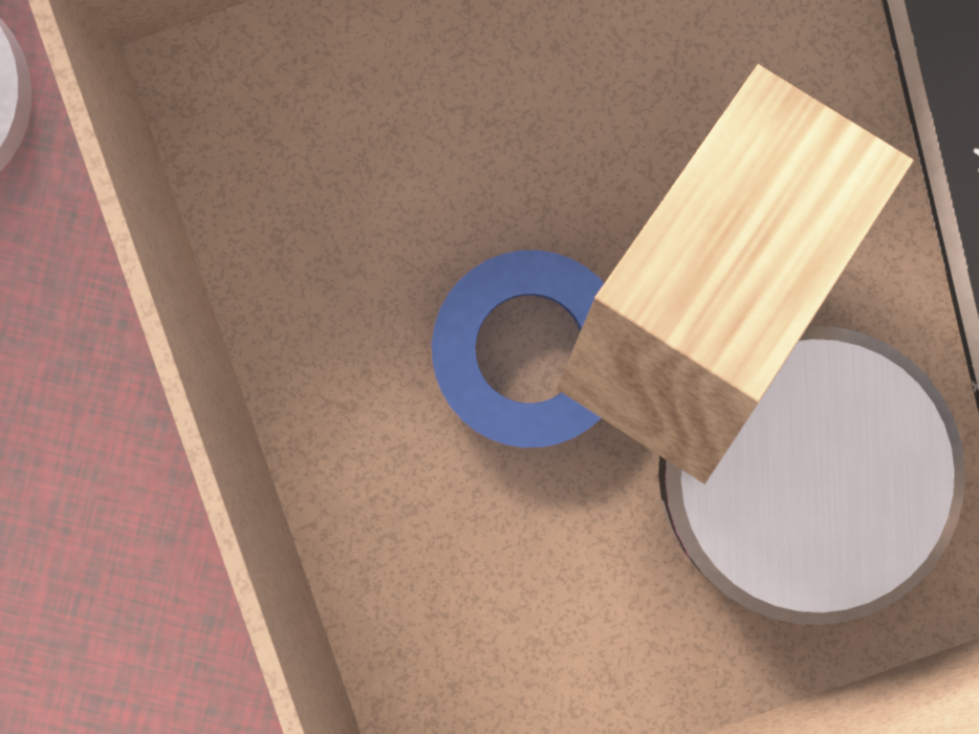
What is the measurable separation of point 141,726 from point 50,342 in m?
0.12

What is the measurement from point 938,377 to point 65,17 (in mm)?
275

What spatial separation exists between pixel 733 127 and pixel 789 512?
115 mm

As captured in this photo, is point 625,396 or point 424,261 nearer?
point 625,396

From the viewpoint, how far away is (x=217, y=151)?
2.100 ft

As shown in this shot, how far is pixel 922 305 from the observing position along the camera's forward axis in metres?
0.64

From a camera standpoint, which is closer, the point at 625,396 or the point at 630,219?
the point at 625,396

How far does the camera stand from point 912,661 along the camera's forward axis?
0.64 metres

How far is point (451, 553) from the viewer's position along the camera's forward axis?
25.20 inches

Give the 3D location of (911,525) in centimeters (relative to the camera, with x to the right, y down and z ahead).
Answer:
(11.9, 4.5, 60.5)

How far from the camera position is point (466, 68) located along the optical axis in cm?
64.0

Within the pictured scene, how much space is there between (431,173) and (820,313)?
12.3cm

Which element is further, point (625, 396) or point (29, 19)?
point (29, 19)

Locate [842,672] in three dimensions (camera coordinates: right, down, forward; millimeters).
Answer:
(105, 91, 640)

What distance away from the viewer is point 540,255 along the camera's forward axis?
2.038 ft

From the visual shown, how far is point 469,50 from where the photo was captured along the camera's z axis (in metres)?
0.64

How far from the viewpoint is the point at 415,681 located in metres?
0.64
